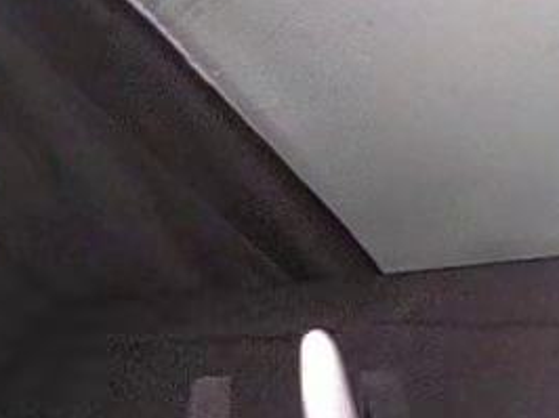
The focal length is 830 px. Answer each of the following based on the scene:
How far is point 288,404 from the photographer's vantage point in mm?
525

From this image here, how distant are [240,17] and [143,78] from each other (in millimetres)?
153

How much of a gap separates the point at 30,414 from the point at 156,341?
159mm

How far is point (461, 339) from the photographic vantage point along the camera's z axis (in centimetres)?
45.6

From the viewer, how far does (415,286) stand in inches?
20.01

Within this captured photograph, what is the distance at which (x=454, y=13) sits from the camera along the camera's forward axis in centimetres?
74.5

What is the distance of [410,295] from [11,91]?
22.41 inches

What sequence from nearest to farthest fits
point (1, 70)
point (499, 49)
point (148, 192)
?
point (499, 49), point (1, 70), point (148, 192)

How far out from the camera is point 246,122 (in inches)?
39.41

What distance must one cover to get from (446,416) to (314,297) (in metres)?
0.157

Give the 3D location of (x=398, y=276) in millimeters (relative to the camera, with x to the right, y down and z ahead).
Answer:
(73, 40, 525)

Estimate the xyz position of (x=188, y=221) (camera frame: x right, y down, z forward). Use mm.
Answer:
(-113, 14, 1024)

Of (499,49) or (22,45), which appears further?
(22,45)

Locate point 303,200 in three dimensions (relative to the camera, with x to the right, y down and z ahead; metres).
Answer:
(0.030, -0.013, 1.048)

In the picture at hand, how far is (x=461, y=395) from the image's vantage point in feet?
1.426

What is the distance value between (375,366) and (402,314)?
35 mm

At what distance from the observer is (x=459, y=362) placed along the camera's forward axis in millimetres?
448

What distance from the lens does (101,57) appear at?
0.939 m

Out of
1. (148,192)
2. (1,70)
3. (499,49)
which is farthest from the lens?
(148,192)

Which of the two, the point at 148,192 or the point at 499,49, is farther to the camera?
the point at 148,192

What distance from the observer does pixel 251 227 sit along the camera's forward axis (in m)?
1.054

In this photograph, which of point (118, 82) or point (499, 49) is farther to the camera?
point (118, 82)

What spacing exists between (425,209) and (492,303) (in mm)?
570
